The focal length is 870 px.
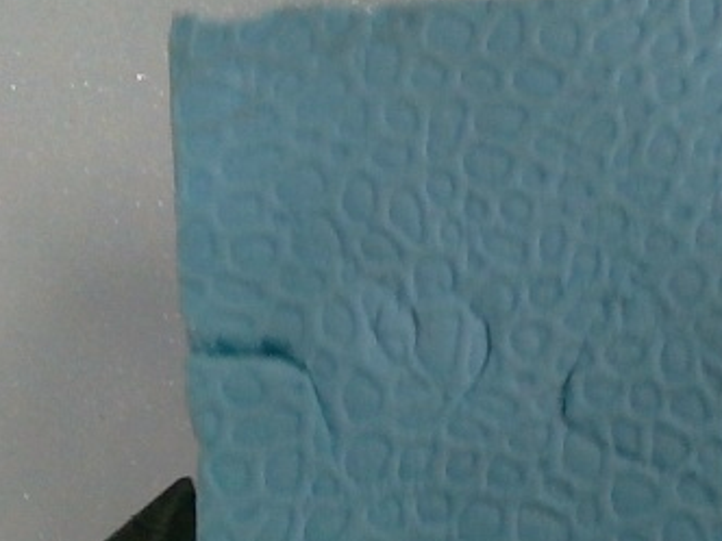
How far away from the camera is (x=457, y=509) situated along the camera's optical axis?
0.062 metres

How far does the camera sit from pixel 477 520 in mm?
62

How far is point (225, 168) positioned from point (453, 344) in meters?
0.022

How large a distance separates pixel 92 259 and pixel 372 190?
0.081 meters

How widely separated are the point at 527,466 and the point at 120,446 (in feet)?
0.283

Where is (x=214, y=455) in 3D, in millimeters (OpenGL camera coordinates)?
(-11, -14, -64)

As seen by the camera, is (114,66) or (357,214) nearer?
(357,214)

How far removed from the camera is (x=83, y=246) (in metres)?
0.136

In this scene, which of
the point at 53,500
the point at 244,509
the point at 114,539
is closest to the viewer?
the point at 244,509

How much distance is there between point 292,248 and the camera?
0.218 feet

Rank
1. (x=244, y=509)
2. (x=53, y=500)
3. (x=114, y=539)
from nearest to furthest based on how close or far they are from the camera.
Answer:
(x=244, y=509)
(x=114, y=539)
(x=53, y=500)

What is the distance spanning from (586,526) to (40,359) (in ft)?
0.323

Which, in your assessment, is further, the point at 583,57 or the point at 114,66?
the point at 114,66

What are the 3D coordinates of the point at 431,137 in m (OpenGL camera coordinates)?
(0.005, 0.010, -0.066)

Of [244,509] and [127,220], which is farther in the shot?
[127,220]

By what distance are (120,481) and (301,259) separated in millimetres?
80

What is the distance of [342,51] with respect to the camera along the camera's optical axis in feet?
0.224

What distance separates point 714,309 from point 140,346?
0.094 metres

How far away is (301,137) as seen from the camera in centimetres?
6.8

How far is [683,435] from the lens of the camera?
0.201 feet

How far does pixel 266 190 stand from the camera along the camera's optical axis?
0.221 feet

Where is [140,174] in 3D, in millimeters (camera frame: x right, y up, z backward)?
(-33, 14, -136)

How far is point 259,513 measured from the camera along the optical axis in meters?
0.064
